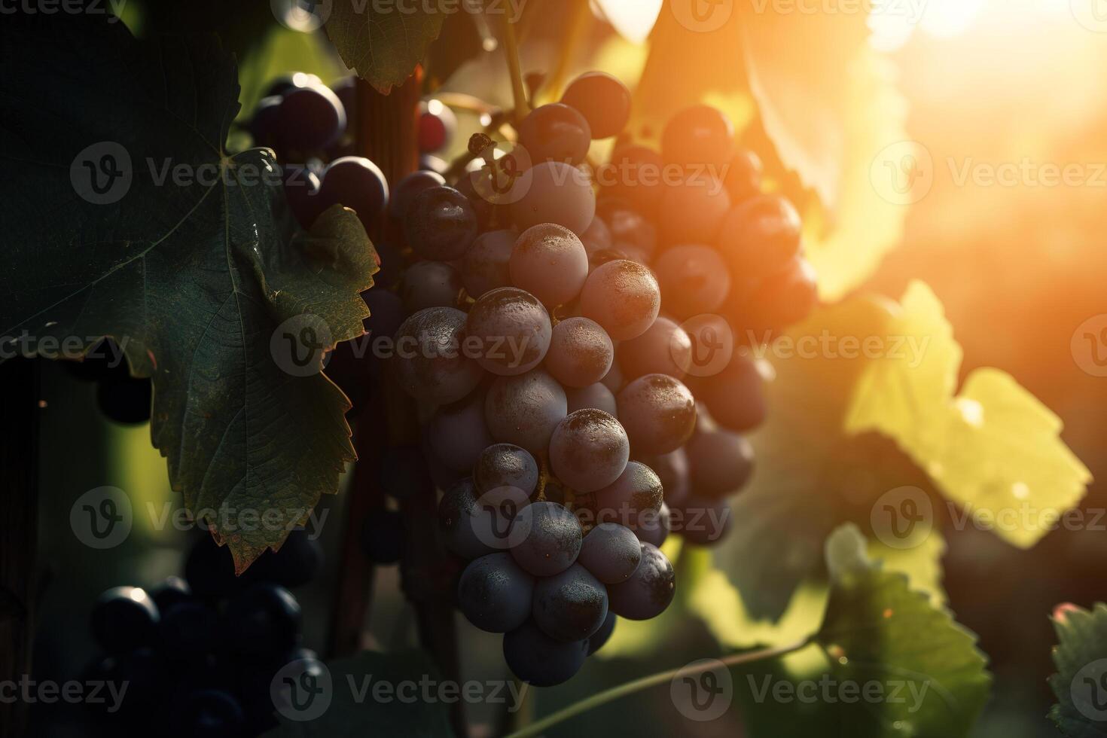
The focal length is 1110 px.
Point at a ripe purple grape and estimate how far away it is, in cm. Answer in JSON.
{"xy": [589, 450], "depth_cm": 21.5}
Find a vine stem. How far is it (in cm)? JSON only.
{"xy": [515, 71], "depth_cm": 26.0}
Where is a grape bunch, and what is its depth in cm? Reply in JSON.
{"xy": [588, 361], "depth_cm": 22.3}
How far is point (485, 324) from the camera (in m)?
0.217
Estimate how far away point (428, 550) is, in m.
0.266
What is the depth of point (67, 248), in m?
0.221
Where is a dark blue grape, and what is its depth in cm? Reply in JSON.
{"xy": [543, 657], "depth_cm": 22.1}
